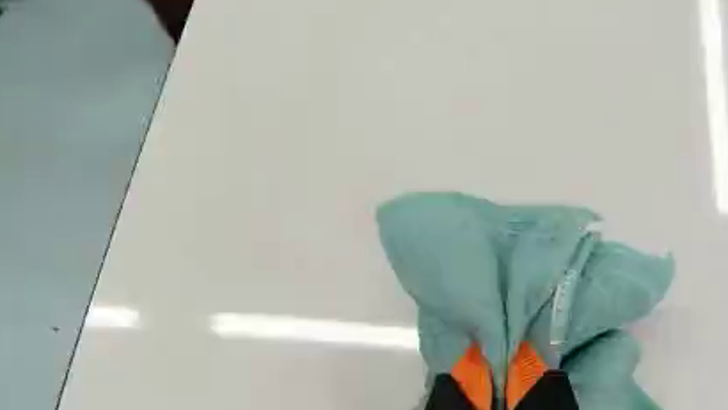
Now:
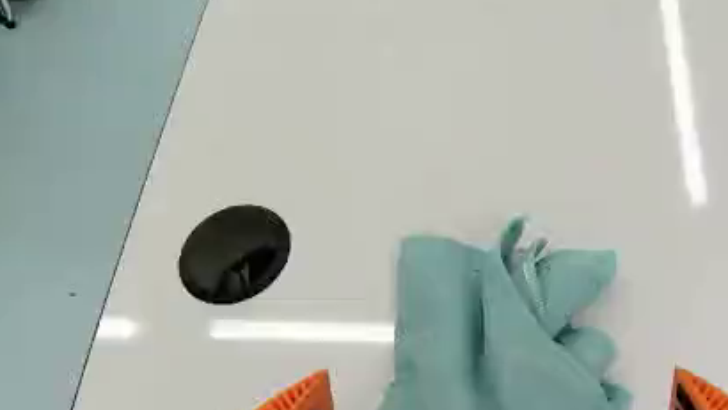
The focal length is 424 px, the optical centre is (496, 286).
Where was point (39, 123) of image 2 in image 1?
[23, 128]
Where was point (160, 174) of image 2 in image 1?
[80, 396]
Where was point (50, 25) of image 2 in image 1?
[37, 15]
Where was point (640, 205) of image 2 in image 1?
out of view
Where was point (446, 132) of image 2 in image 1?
hidden
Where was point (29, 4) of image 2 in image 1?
out of view
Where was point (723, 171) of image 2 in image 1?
out of view
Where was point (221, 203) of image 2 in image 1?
out of view
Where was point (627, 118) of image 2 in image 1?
out of view
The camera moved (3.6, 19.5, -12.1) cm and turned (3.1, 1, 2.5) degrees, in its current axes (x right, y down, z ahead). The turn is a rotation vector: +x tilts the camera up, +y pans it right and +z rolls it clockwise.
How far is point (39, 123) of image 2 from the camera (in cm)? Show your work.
Match in image 1: (23, 128)
Lens distortion: too large to triangulate
Estimated depth ~ 139.6 cm
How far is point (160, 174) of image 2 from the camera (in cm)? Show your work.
Match in image 1: (80, 396)
Lens distortion: too large to triangulate
Estimated depth ~ 37.3 cm
